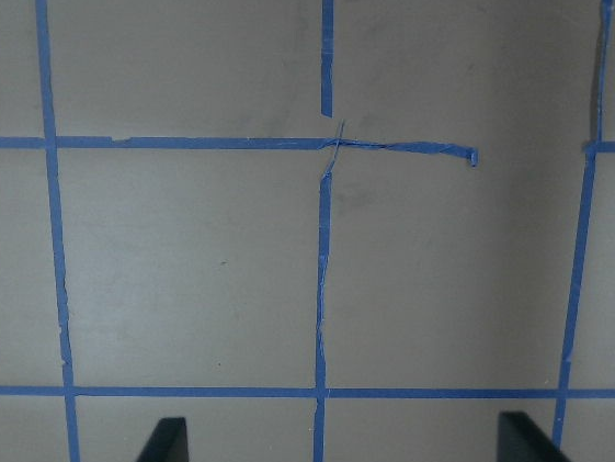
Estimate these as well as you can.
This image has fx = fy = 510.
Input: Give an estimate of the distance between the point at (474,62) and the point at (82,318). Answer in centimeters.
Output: 42.6
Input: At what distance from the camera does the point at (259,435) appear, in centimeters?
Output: 50.2
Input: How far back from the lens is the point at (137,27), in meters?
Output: 0.435
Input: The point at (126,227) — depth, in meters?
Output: 0.464
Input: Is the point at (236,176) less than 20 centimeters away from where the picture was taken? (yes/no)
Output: No.
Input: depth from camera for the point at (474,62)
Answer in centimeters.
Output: 44.5
